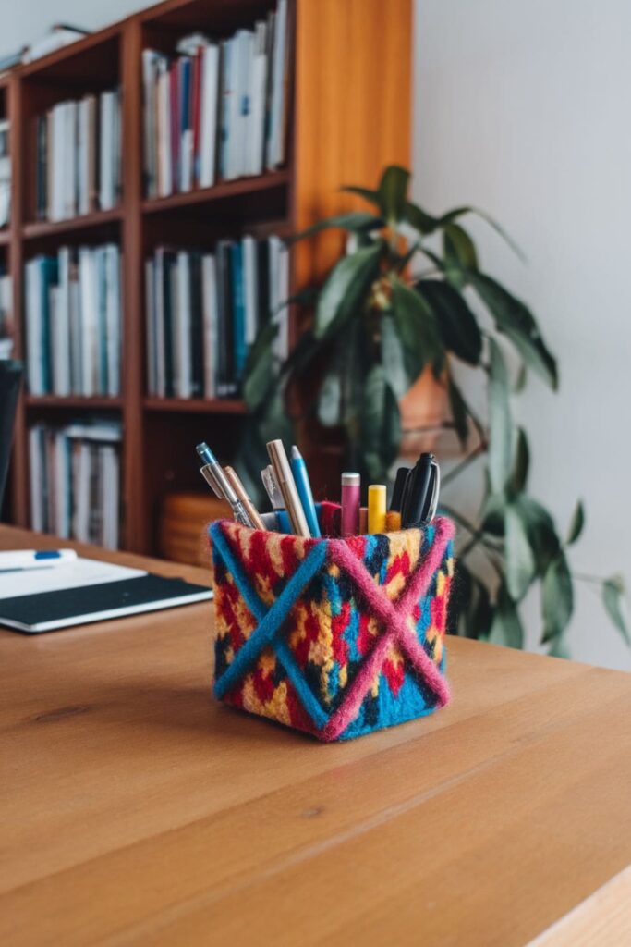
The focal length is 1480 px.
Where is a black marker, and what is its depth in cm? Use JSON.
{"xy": [421, 492], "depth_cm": 76.7}
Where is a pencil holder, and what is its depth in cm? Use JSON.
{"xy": [331, 626], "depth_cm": 71.3}
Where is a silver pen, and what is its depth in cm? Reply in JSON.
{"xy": [222, 484], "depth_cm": 77.3}
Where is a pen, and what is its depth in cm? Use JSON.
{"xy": [287, 487], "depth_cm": 75.0}
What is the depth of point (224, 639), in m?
0.77
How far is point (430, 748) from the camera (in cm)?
72.0
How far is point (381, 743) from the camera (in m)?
0.73
